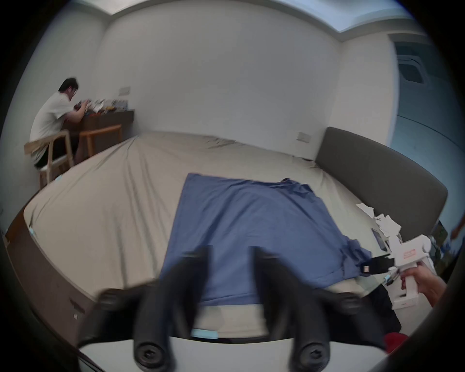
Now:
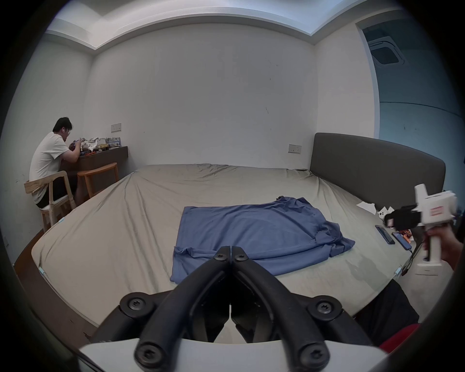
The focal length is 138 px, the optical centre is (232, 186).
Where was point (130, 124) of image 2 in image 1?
[140, 87]
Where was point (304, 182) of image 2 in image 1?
[309, 171]
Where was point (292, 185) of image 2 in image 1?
[297, 172]
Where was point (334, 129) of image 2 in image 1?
[347, 127]
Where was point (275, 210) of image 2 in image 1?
[279, 190]
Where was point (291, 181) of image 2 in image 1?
[296, 168]
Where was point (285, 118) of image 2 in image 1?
[300, 105]
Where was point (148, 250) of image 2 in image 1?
[147, 211]
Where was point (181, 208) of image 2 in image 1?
[185, 173]
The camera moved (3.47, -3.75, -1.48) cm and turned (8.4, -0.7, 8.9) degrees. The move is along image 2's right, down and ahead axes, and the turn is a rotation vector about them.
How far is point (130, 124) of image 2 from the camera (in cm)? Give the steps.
Match in image 1: (140, 87)
Lens distortion: too large to triangulate
Estimated depth ≈ 120.6 cm
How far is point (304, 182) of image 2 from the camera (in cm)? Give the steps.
Match in image 1: (309, 171)
Lens distortion: too large to triangulate
Estimated depth ≈ 112.2 cm
